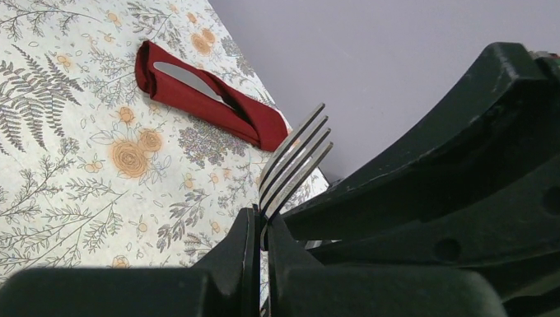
<question>Can you tell how far the point at x=344, y=34 is from the camera?
A) 67.6 centimeters B) 37.1 centimeters C) 123.5 centimeters D) 20.3 centimeters</question>
<answer>A)</answer>
<question>Depth reading at the point at x=208, y=247?
A) 79.0 centimeters B) 153.4 centimeters C) 40.7 centimeters D) 21.0 centimeters</question>
<answer>C)</answer>
<question>Given the point at x=112, y=90 and the point at x=267, y=235, return the one closer to the camera.
A) the point at x=267, y=235 B) the point at x=112, y=90</question>
<answer>A)</answer>
<question>How far from the point at x=65, y=150 is the point at x=4, y=69?
A) 5.1 centimeters B) 8.9 centimeters</question>
<answer>B)</answer>
<question>Depth to the point at x=241, y=239, please.
A) 16.2 centimeters B) 10.3 centimeters</question>
<answer>B)</answer>
